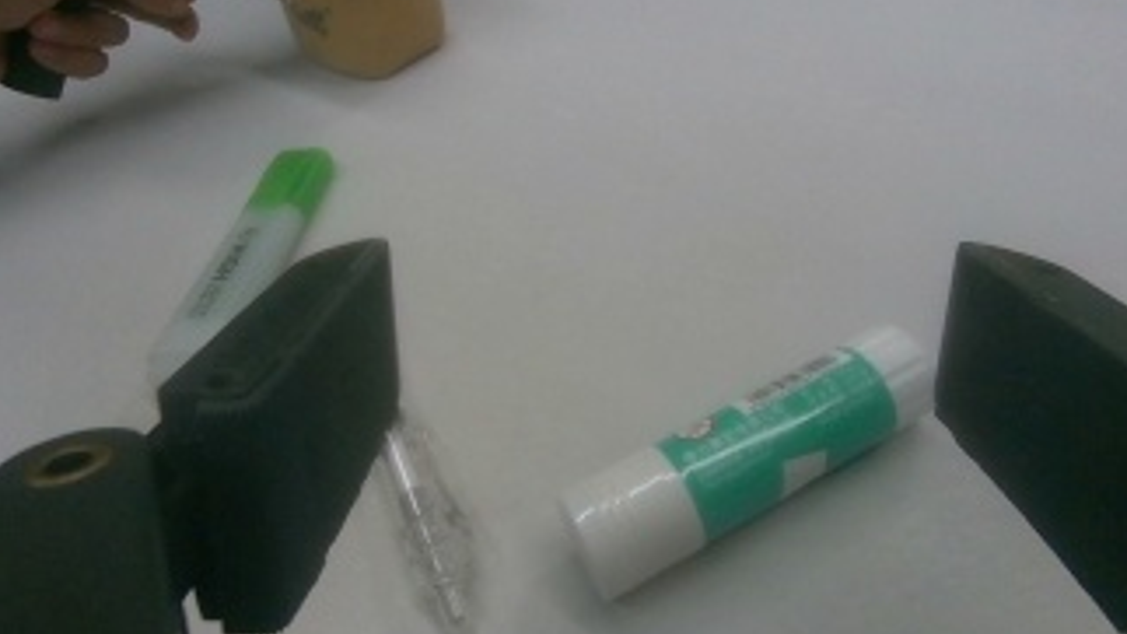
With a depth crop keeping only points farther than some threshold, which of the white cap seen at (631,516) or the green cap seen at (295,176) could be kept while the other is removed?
the green cap
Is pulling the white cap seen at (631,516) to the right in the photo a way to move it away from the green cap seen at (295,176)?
yes
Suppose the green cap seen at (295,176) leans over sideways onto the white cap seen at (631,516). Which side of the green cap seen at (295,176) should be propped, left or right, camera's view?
right
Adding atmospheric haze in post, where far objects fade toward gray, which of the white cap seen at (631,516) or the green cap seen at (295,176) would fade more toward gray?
the green cap
